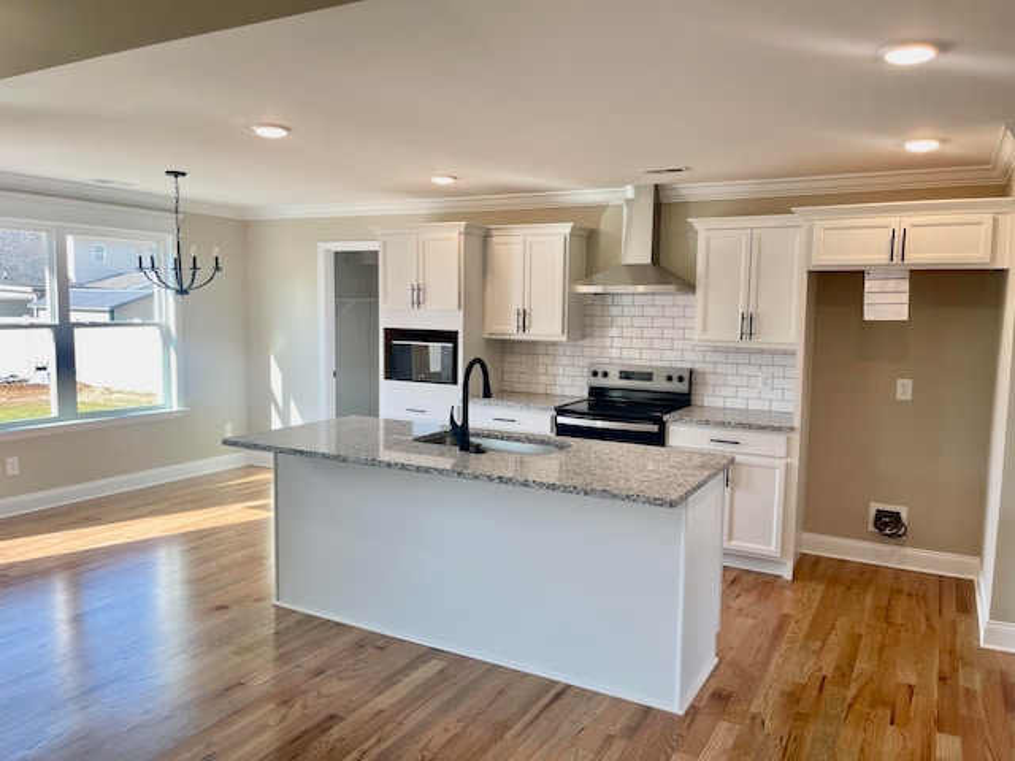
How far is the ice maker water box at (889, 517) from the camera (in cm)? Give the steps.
Edge pixels: (868, 519), (908, 519)
Actual size ≈ 24.0 cm
Size in the image = 908 − 868 = 40 px
Focal length ≈ 750 px
Distance from the camera = focal length × actual size ÷ size in the image = 750 × 24.0 ÷ 40 = 450.0 cm
